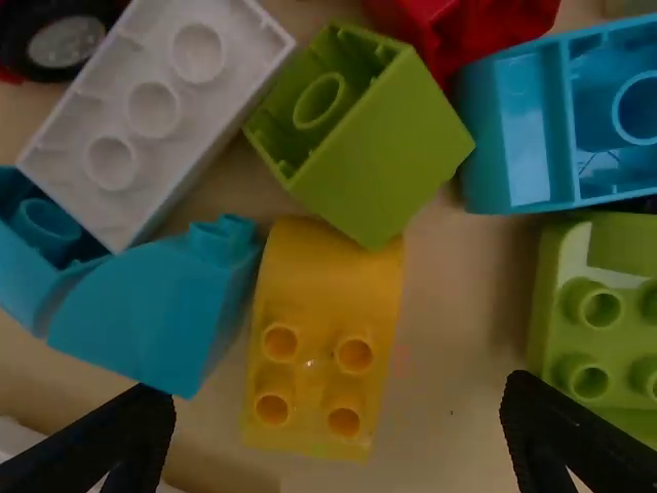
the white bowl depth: Not in this picture
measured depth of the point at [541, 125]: 8 centimeters
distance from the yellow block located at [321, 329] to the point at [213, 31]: 7 centimeters
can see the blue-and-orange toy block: Nope
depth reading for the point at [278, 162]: 8 centimeters
